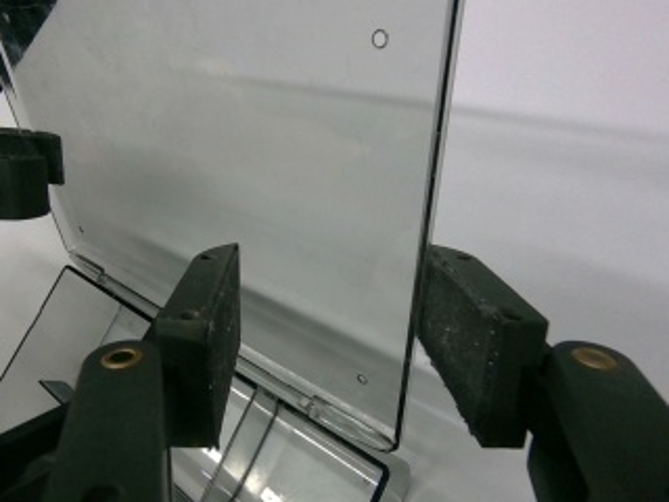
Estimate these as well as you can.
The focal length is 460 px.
Operator: Pixel x=559, y=442 further away than pixel x=584, y=164? Answer in JSON.
Robot: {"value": false}
Operator: For pixel x=515, y=427 and pixel x=402, y=469, whose distance to the camera is larger? Answer in JSON.
Robot: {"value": "pixel x=402, y=469"}
Operator: How far does the camera sit from pixel x=588, y=348? I need it in metres. Answer in JSON.
Robot: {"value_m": 0.07}
Operator: Please report the distance between the lens and pixel x=203, y=310. I need it in metres. Answer in JSON.
Robot: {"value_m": 0.07}
Operator: From the camera, how far is pixel x=11, y=189? I need it in metres. Answer in JSON.
Robot: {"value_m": 0.15}
Operator: Taking depth into account, what's the distance between pixel x=559, y=442 and pixel x=11, y=189? I need it in metres. Answer in JSON.
Robot: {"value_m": 0.18}
Operator: how far between pixel x=515, y=427 and pixel x=584, y=164
I need it in metres. Answer in JSON.
Robot: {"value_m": 0.15}
Operator: What's the length of the vector from pixel x=203, y=310 to pixel x=588, y=348? I need it in metres. Answer in JSON.
Robot: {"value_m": 0.06}
